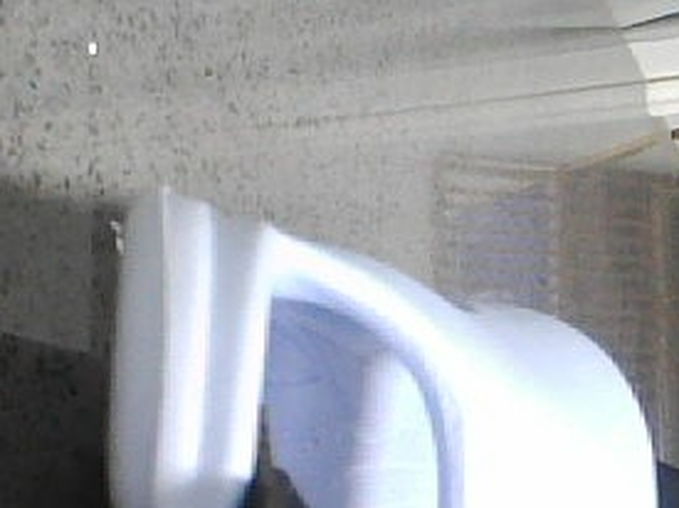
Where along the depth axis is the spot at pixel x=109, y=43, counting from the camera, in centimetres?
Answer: 24.9
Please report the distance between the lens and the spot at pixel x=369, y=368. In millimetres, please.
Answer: 191
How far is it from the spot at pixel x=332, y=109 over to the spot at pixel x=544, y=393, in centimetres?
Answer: 19.7
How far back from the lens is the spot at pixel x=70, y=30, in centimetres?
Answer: 23.4
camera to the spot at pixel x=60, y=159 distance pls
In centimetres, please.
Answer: 22.8
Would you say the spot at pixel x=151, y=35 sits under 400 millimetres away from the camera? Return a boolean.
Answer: True
